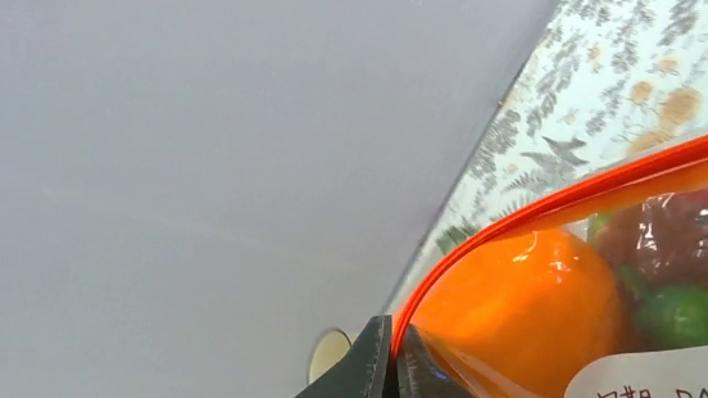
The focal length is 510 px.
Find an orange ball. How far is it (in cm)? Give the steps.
Position in the image: (523, 317)
Endpoints: (461, 259), (584, 364)
Span in pixels = √((584 − 461)² + (364 − 259)²) = 162 px
Physical span ≈ 4.3 cm
Distance from the camera = focal length × physical span / span in pixels = 510 × 4.3 / 162 = 13.5 cm
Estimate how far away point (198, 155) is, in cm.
43.1
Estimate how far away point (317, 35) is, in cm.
42.4
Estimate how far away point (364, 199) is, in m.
0.542
